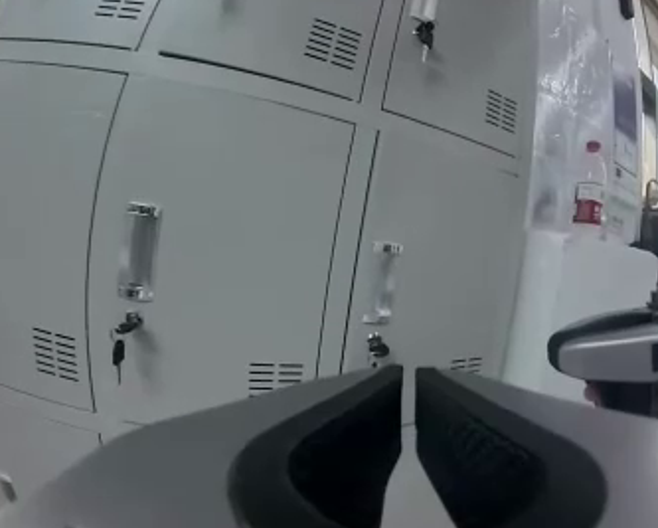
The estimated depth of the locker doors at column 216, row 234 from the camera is 35.0 centimetres.
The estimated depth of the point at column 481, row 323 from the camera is 43.9 centimetres.
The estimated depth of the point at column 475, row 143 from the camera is 39.3 centimetres.
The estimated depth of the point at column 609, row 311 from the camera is 43.6 centimetres.
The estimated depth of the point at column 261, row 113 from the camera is 33.6 centimetres.
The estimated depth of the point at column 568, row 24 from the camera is 47.8 centimetres.
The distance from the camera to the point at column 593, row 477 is 3.7 centimetres.
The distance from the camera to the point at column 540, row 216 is 57.8 centimetres.
